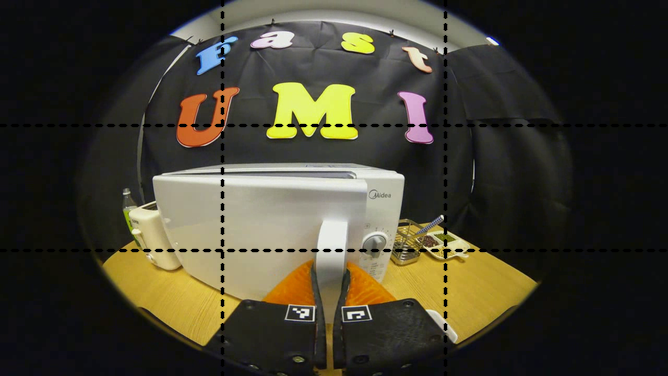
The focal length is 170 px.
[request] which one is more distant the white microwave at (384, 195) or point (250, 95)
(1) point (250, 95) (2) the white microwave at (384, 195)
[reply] 1
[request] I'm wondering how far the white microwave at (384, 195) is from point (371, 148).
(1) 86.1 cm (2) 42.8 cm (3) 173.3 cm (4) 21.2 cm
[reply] 2
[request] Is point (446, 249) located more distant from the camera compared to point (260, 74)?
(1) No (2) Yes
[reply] 1
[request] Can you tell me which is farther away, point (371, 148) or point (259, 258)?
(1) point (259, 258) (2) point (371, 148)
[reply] 2
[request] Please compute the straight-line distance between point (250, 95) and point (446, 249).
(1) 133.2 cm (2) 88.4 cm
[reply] 2
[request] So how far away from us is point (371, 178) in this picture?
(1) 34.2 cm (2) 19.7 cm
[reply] 2
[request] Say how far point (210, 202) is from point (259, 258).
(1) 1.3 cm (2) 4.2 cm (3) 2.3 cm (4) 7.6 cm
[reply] 4
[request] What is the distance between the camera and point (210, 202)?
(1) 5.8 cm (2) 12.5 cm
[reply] 2
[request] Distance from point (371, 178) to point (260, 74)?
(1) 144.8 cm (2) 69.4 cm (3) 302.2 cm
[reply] 2
